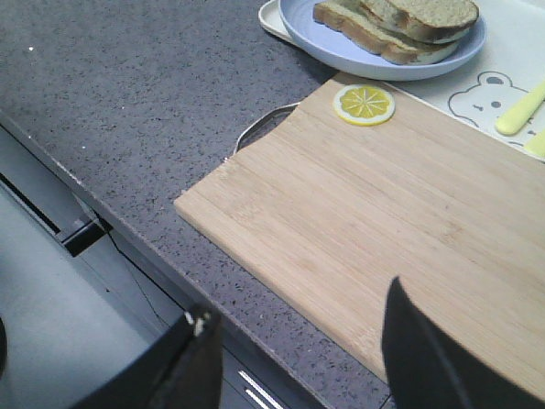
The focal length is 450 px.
tcp to the yellow fork located at x=536, y=96 along the approach axis, how far
Answer in inches. Answer in JSON. -> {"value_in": 14.4}
how much sideways and how much vertical for the gripper to target the yellow fork located at x=536, y=96
Answer in inches. Answer in JSON. Count right and down as positive. -> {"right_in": 9.4, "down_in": -0.7}
